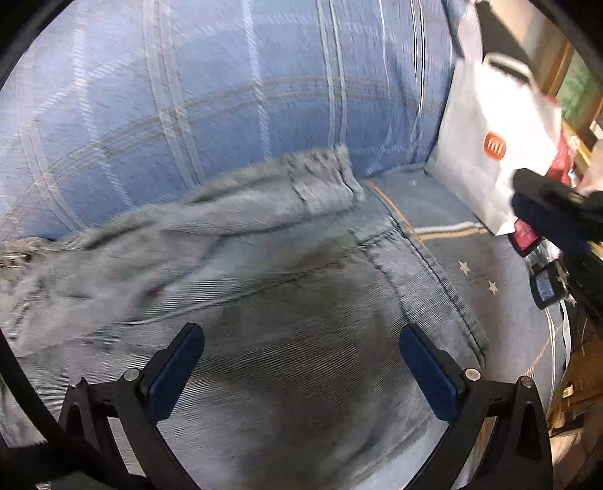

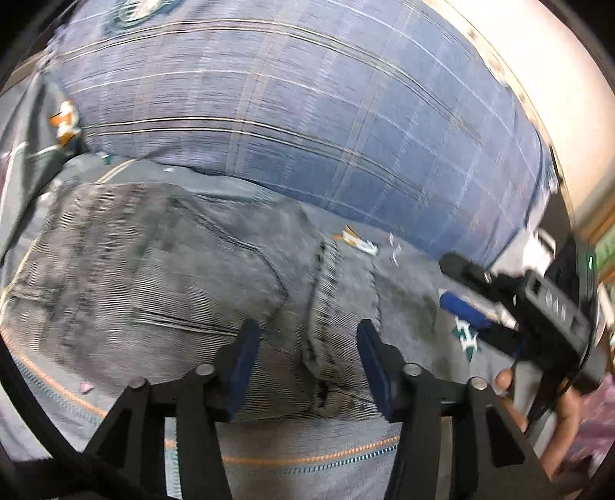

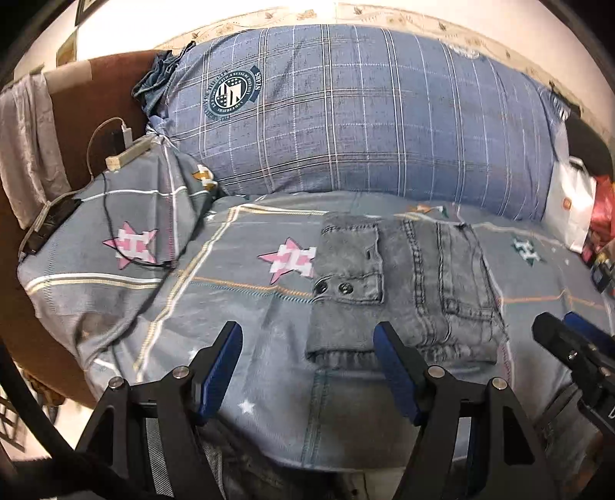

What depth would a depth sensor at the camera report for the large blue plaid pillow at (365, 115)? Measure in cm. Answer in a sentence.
It's 44.5 centimetres away.
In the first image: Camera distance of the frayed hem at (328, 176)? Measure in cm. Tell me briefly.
Around 23.0 centimetres.
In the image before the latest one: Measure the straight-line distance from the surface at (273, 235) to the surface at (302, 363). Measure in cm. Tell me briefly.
~14.0 centimetres
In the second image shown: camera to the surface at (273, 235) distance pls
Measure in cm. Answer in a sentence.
The surface at (273, 235) sits about 25.8 centimetres away.
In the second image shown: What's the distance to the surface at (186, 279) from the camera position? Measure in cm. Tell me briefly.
Maybe 17.1 centimetres.
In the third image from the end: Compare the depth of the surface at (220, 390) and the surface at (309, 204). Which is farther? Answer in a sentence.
The more distant is the surface at (309, 204).
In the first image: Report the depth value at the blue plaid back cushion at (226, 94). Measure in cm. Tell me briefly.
16.3 centimetres, roughly.
